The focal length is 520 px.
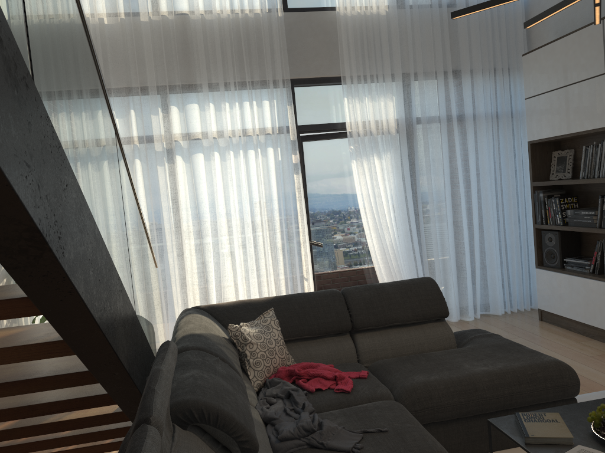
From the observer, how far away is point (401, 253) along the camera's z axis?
16.1 feet

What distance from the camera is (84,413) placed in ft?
7.64

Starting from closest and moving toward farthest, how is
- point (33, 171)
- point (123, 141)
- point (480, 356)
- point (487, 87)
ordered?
1. point (33, 171)
2. point (480, 356)
3. point (123, 141)
4. point (487, 87)

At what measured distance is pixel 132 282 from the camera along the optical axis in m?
2.19

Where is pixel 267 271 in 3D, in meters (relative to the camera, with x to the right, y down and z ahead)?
(-0.32, 0.41, 4.78)

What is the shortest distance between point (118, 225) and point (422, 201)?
368 centimetres

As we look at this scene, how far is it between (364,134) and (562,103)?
1.67 meters

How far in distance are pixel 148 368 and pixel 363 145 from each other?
329 centimetres

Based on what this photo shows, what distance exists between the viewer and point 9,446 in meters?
2.47

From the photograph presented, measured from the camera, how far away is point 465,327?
4959 mm

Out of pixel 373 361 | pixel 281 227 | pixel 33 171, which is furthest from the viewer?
pixel 281 227

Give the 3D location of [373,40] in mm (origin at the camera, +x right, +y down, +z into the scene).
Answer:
(655, -1723, 4857)

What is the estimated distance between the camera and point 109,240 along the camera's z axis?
178 cm

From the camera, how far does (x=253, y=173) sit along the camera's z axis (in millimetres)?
4853

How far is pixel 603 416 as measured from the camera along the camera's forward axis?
2054 millimetres

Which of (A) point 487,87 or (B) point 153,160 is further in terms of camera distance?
(A) point 487,87

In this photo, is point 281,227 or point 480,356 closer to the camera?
point 480,356

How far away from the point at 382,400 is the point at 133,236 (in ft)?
4.62

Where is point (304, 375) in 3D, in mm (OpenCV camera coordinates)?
(11, 786, 2761)

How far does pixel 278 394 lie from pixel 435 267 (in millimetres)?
2943

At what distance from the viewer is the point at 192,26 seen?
15.0 feet

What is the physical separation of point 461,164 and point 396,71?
1.09m

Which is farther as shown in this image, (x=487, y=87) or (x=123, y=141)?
(x=487, y=87)
